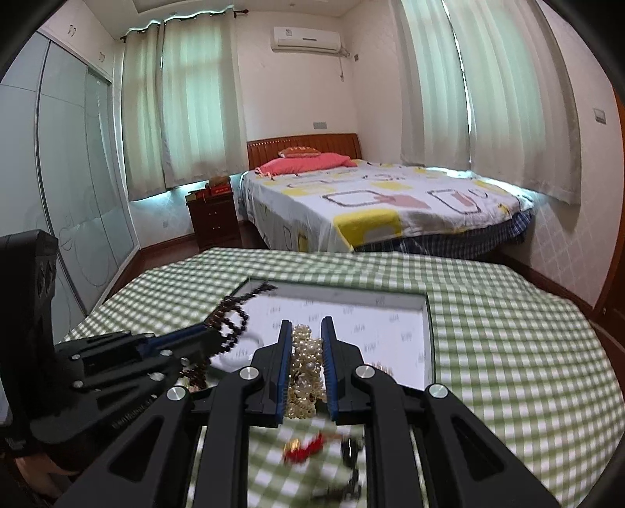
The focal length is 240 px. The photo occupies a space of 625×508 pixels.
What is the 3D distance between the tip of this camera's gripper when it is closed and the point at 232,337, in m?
0.078

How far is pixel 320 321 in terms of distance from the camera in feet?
1.238

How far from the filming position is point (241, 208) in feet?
8.065

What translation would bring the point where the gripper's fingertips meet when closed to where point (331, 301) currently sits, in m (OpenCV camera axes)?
(0.046, 0.022, 0.288)

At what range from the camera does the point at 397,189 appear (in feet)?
3.262

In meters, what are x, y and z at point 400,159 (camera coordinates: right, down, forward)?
(0.937, -1.062, 2.033)

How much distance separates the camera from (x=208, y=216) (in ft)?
6.973

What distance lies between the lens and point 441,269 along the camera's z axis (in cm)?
50.5

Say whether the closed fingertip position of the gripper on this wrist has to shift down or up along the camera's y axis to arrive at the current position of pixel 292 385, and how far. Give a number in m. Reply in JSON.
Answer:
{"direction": "down", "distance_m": 0.025}

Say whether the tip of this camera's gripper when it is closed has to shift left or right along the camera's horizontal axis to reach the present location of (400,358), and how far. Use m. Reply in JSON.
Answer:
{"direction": "right", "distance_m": 0.128}

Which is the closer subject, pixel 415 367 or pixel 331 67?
pixel 415 367

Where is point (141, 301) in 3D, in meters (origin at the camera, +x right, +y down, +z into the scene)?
(-0.398, 0.082, 0.485)

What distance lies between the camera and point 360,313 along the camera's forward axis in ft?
1.252

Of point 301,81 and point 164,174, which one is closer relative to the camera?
point 164,174

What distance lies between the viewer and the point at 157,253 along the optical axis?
2294mm

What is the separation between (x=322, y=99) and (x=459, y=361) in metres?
3.027

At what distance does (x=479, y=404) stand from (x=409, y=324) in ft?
0.562

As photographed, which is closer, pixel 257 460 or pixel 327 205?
pixel 257 460

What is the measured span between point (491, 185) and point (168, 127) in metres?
2.806

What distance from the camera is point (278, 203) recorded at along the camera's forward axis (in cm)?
110.0

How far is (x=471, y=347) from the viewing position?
0.274 meters

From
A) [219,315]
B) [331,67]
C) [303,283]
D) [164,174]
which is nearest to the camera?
[219,315]

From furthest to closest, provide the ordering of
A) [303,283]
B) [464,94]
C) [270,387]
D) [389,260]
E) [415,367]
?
[464,94] > [389,260] > [303,283] > [415,367] > [270,387]

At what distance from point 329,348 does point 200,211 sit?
229.1 centimetres

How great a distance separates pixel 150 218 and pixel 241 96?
1.637m

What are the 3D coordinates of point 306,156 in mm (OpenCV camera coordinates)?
(14, -1097, 2181)

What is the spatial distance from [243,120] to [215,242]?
4.298 feet
